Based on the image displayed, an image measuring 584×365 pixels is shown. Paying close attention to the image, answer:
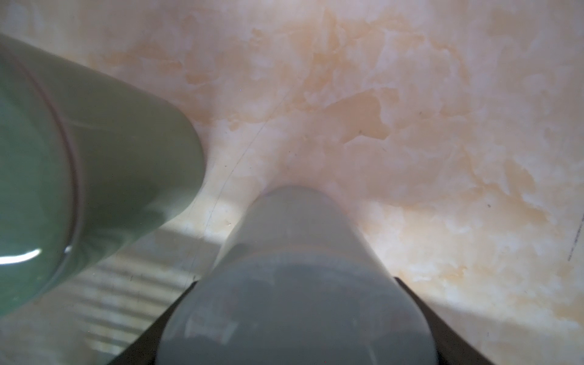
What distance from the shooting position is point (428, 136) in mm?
133

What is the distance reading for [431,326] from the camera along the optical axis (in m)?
0.066

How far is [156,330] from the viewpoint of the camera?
67 millimetres

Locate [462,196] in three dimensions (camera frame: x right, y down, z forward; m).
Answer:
(0.114, 0.011, 0.138)

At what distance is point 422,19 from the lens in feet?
0.411

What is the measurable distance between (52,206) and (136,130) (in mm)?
33

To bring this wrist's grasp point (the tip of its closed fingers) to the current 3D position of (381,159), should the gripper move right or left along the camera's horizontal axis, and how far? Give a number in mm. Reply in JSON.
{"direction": "right", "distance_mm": 58}

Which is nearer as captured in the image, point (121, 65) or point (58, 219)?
point (58, 219)

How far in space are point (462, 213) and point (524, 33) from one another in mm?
111

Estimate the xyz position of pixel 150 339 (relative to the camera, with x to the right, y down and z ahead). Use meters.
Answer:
(-0.045, 0.047, 0.064)

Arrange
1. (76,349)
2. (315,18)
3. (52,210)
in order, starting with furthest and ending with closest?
(76,349) > (315,18) > (52,210)

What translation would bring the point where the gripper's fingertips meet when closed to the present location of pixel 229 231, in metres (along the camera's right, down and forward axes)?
(-0.045, -0.017, 0.046)

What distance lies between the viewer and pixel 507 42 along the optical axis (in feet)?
0.415

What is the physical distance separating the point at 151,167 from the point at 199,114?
0.196ft

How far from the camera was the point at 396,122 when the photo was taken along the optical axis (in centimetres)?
13.2

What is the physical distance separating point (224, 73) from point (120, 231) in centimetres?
9.8

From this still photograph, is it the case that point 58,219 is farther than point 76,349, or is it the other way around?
point 76,349

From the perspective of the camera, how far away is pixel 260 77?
129 millimetres

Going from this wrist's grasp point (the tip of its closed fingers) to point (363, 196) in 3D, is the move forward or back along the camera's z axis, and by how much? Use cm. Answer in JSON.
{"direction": "forward", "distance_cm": 4.3}

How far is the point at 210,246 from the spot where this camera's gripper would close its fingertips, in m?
0.075

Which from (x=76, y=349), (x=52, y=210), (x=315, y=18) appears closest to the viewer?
(x=52, y=210)

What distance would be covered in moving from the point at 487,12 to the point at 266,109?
0.480 feet

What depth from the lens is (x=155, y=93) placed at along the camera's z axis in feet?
0.427

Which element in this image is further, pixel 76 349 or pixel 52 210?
pixel 76 349

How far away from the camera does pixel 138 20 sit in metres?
0.125

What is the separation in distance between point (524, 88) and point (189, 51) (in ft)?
0.698

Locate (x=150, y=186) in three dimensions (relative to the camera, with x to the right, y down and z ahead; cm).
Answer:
(-5.9, 0.3, 8.4)
